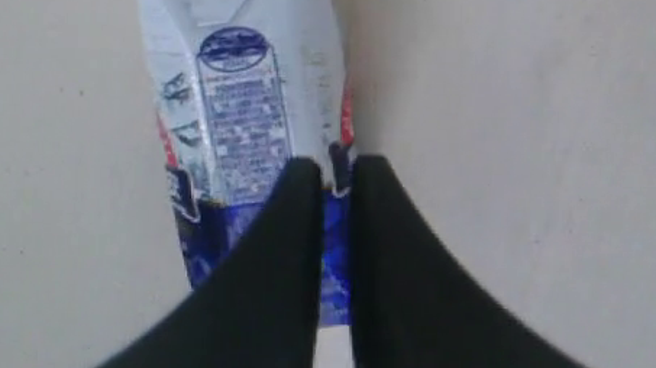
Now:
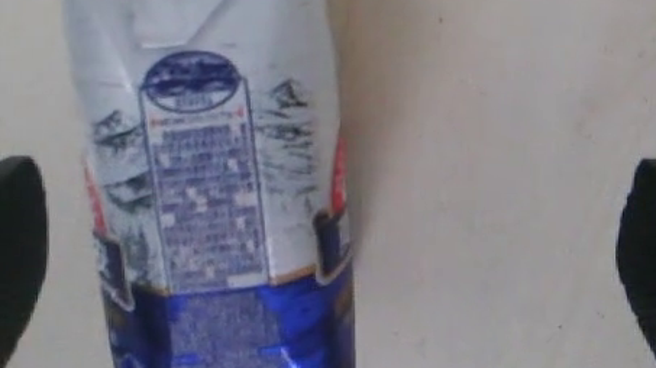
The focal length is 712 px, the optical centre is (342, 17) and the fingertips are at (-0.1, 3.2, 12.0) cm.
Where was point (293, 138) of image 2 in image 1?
[310, 88]
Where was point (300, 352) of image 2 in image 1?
[323, 248]
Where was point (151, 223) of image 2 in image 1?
[209, 154]
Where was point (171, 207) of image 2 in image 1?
[224, 141]
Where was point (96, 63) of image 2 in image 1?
[164, 38]
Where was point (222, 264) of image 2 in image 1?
[263, 181]
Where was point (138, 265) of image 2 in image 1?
[201, 186]
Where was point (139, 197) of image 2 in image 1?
[200, 135]
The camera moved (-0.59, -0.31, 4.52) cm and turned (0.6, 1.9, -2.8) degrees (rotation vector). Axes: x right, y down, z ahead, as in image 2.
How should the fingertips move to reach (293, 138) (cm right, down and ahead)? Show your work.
In image 1: (310, 88)
Lens distortion: small
With the camera's turn undone = (310, 88) rotated by (-0.6, -1.9, 2.8) degrees = (283, 93)
Shift in y = 93 - 138 = -45 px
Pixels from centre = 93 - 17 = 76 px
Depth = (focal length * move down - pixels from centre * move ahead) / shift = (712 * (-0.31) - 76 * 4.52) / (-45) = (-220.72 - 343.52) / (-45) = -564.24 / (-45) = 12.5 cm
Right of the camera = (x - centre x) * depth / focal length = (293 - 342) * 12.5 / 712 = -0.9 cm
Down from the camera = (y - centre y) * depth / focal length = (138 - 17) * 12.5 / 712 = 2.1 cm
From the fingertips = (right, down, depth) - fingertips = (-0.9, 2.1, 12.5) - (-0.1, 3.2, 12.0) = (-0.8, -1.1, 0.5) cm
If I closed now, would that point be between the fingertips? maybe
